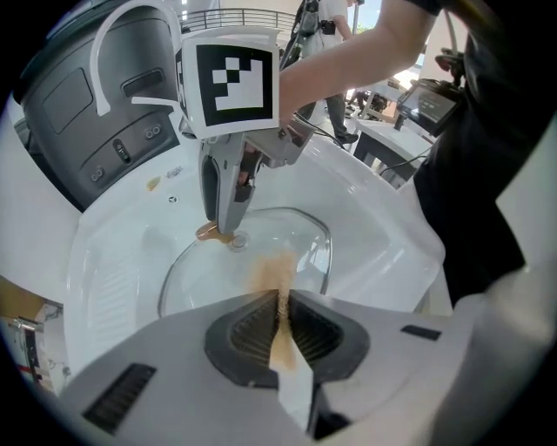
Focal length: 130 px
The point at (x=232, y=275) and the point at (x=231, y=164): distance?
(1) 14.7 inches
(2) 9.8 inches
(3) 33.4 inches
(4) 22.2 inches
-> 2
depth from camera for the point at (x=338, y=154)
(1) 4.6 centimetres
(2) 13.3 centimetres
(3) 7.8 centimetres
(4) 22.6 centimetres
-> 4
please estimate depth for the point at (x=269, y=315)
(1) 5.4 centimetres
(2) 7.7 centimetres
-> 2
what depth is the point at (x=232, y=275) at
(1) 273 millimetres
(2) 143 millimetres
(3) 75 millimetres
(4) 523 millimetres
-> 1
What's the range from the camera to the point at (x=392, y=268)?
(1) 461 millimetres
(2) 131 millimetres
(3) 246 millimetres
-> 2
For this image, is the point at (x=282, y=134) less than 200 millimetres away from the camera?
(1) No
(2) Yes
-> 2
